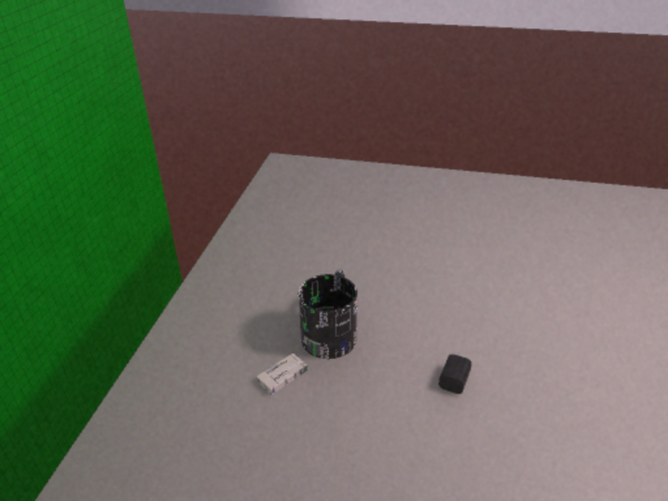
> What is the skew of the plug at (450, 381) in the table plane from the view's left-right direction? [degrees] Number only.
65
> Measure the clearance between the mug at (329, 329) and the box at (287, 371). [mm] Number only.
20
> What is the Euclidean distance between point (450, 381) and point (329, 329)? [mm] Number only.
156
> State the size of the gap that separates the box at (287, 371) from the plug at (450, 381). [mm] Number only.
160
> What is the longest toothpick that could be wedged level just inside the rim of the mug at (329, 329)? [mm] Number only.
68
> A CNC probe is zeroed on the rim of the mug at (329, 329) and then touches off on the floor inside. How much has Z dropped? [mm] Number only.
76
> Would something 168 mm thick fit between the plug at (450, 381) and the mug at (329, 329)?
No.
